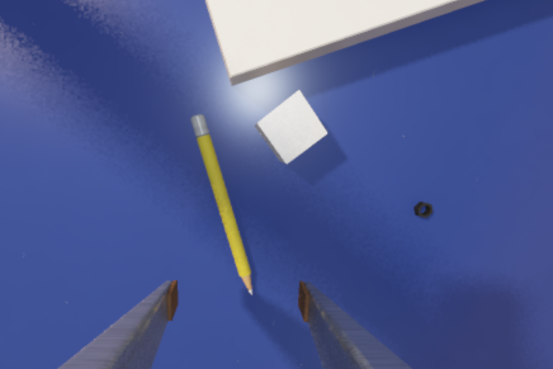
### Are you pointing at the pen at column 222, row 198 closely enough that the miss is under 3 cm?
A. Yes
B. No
B

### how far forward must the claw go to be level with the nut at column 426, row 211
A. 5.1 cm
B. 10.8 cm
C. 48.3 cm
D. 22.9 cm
A

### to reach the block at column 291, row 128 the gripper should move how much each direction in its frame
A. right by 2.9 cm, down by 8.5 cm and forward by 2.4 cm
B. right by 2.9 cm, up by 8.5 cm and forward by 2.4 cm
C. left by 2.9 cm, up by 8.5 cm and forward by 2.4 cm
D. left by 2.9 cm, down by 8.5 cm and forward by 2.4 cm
B

